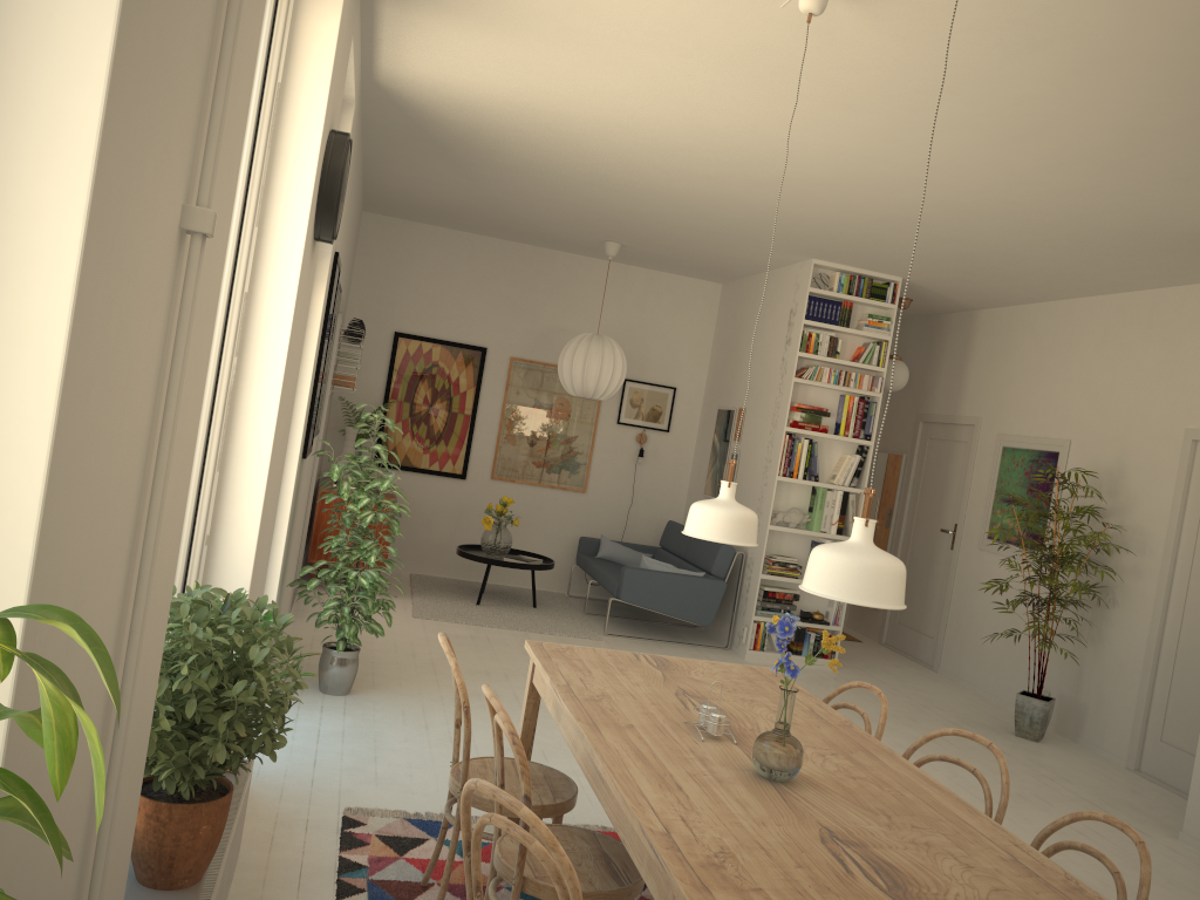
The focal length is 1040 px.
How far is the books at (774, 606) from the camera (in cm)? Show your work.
Edge pixels: (756, 605), (795, 608)
Real span: about 28.7 cm
Apparent span = sqrt((795 - 756)^2 + (608 - 605)^2) = 39 px
Depth = focal length * real span / apparent span = 1040 * 28.7 / 39 = 765.3 cm
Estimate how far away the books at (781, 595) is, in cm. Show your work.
Edge pixels: (760, 593), (799, 600)
Real span: about 29.0 cm
Apparent span = sqrt((799 - 760)^2 + (600 - 593)^2) = 40 px
Depth = focal length * real span / apparent span = 1040 * 29.0 / 40 = 754.0 cm
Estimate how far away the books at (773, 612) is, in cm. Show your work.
Edge pixels: (755, 615), (794, 612)
Real span: about 28.6 cm
Apparent span = sqrt((794 - 755)^2 + (615 - 612)^2) = 39 px
Depth = focal length * real span / apparent span = 1040 * 28.6 / 39 = 762.7 cm
